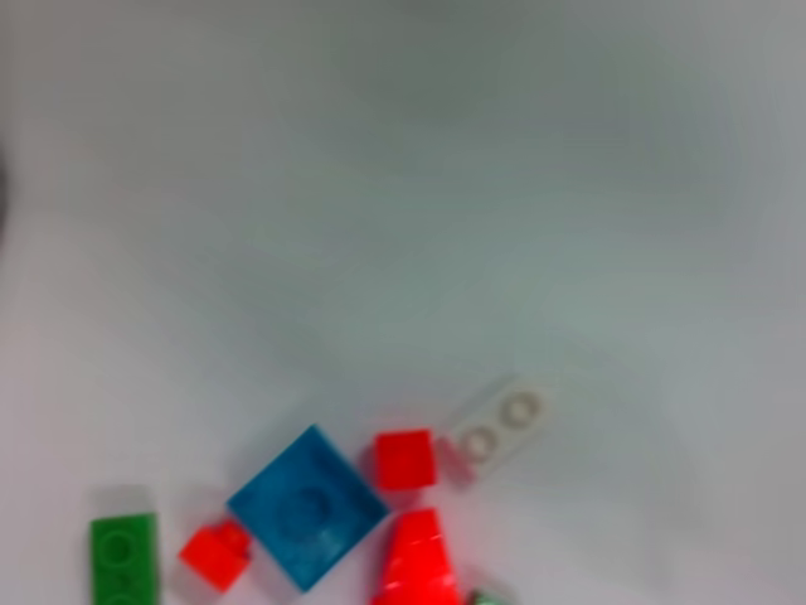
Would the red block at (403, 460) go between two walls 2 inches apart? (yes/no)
Yes.

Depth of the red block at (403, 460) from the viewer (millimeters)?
Approximately 209 millimeters.

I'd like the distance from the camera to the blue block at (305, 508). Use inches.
Approximately 8.1 inches.

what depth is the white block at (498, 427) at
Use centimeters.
Approximately 21.5 centimeters.

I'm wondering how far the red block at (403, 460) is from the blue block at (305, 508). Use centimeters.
Approximately 2.9 centimeters.

